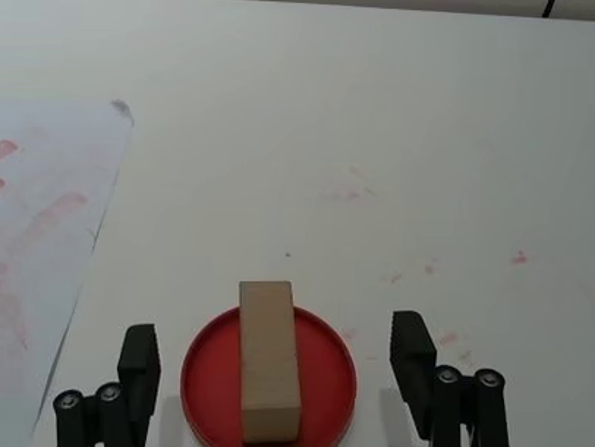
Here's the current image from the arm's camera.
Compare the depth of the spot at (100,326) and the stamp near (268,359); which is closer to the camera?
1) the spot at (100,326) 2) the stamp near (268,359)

2

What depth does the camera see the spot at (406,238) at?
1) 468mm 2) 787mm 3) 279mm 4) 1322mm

3

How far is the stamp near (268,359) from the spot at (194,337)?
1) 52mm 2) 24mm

1

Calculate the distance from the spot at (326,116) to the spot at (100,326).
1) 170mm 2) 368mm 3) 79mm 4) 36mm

1

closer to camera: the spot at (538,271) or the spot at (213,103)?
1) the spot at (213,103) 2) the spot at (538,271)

2

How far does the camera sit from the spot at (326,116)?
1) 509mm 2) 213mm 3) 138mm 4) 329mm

4

